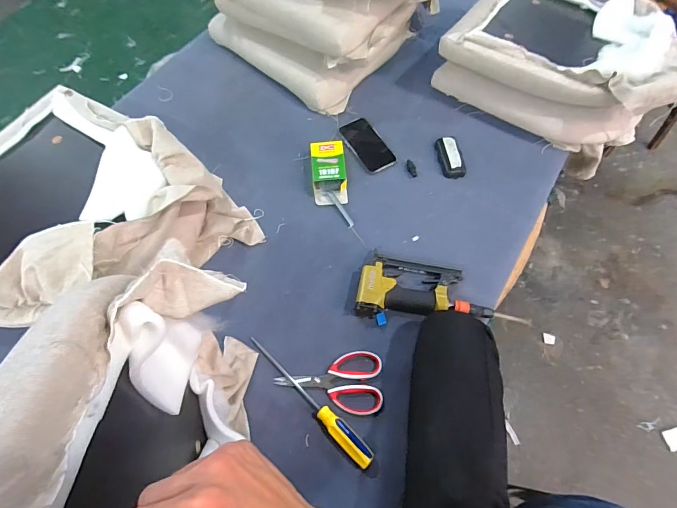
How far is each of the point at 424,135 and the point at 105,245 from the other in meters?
0.709

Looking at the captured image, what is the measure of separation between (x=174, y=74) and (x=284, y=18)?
36.3 centimetres

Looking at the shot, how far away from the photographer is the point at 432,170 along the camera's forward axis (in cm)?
89.1

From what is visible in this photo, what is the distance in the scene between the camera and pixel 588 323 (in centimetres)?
151.5

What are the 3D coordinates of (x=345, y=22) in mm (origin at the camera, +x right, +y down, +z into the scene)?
(15, -500, 827)

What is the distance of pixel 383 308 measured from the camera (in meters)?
0.736

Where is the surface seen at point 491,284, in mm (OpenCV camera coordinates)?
(299, 59, 748)

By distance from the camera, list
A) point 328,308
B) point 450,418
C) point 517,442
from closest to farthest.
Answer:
point 450,418
point 328,308
point 517,442

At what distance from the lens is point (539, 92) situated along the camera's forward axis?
833 mm

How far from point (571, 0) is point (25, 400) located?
1360 mm

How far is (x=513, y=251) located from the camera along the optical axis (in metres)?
0.785

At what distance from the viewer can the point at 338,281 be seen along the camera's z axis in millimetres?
774

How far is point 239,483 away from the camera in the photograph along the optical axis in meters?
0.231

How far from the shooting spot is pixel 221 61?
3.495 ft

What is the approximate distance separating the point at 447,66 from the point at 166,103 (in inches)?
28.46

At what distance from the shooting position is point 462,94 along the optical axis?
95.2cm

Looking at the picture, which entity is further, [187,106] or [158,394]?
[187,106]

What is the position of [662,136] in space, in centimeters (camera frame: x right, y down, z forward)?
(154.5, -56.0, 182.6)

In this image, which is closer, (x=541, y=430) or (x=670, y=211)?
(x=541, y=430)

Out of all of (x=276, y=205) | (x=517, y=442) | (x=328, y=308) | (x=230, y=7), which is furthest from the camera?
(x=517, y=442)

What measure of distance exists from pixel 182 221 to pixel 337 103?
496 mm

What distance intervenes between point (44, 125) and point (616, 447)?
184.9 centimetres
